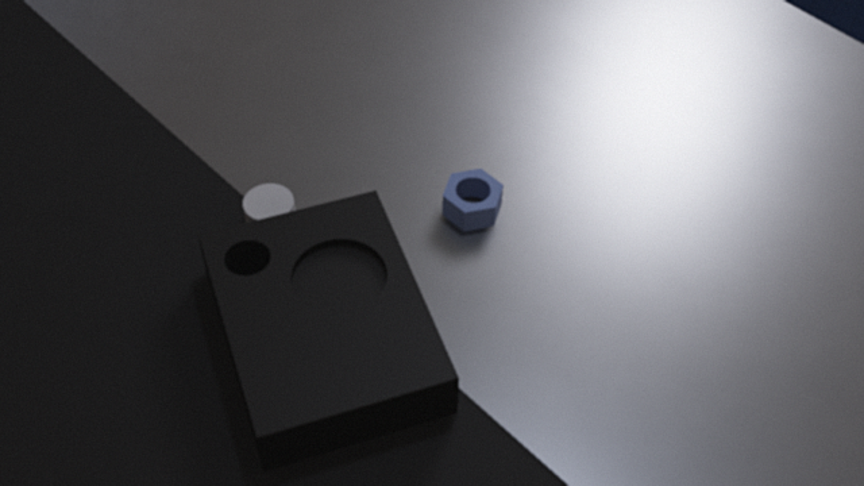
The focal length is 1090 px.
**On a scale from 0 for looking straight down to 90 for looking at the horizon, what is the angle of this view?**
40°.

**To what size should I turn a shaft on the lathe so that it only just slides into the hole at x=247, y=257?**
2.5 centimetres.

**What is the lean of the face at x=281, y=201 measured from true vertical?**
90°.

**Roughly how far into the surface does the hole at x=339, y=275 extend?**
0.5 centimetres.

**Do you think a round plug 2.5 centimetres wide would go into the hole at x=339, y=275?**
Yep.

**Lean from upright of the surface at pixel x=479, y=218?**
0°.

